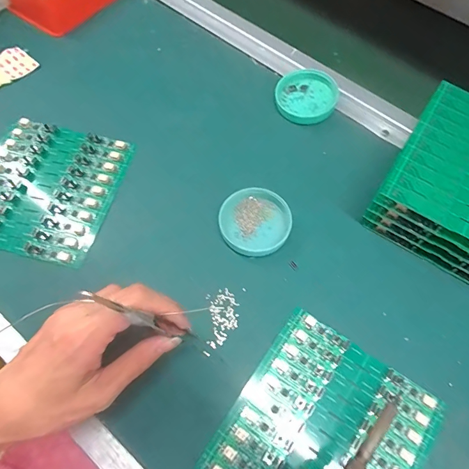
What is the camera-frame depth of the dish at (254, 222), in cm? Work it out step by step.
Edges: (217, 222), (292, 222)
Physical size across the view: about 6.8 cm
Size in pixels = 292 - 217 = 75 px
Focal length: about 370 px
Depth = focal length * physical size / size in pixels = 370 * 6.8 / 75 = 33.5 cm
